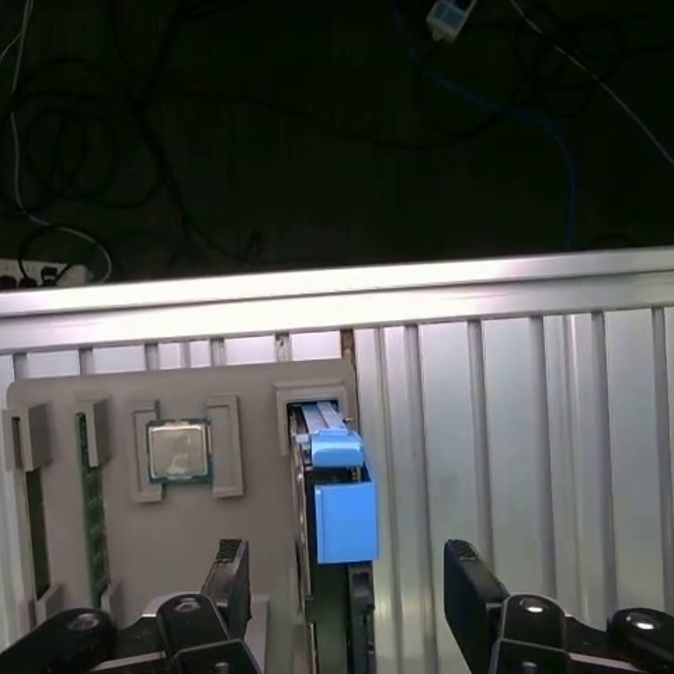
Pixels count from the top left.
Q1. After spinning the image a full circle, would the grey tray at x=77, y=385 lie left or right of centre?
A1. left

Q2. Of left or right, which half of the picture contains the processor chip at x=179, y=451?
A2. left

